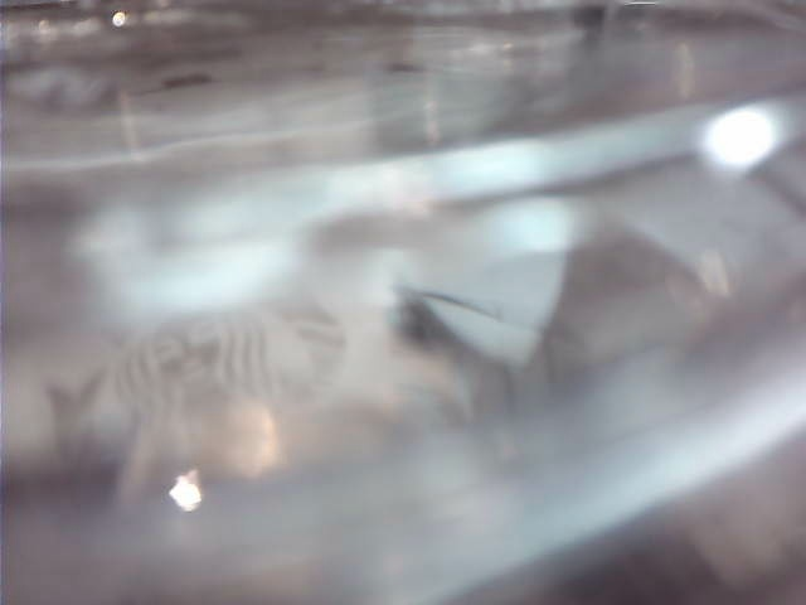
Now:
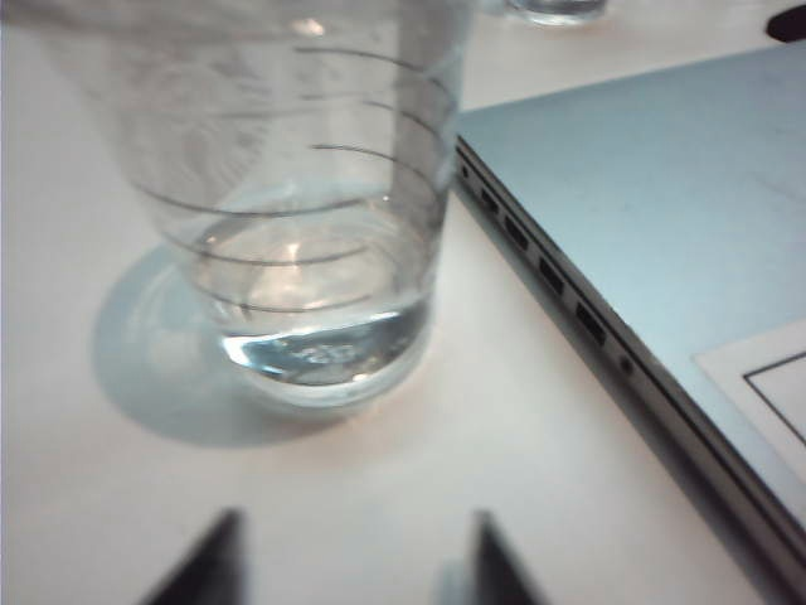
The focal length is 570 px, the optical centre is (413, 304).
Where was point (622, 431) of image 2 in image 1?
out of view
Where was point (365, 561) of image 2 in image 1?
out of view
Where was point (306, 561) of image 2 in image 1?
out of view
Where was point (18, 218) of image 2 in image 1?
out of view
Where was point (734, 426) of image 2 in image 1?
out of view
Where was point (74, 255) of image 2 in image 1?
out of view
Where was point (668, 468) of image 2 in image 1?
out of view
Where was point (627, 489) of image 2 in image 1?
out of view
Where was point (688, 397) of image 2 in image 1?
out of view
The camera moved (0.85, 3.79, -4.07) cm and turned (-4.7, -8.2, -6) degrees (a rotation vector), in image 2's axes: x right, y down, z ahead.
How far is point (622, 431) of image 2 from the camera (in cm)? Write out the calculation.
In image 1: out of view, so can't triangulate
Depth by eye ≈ 15.0 cm
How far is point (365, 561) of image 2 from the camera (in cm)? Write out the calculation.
In image 1: out of view, so can't triangulate
Depth by eye ≈ 12.8 cm
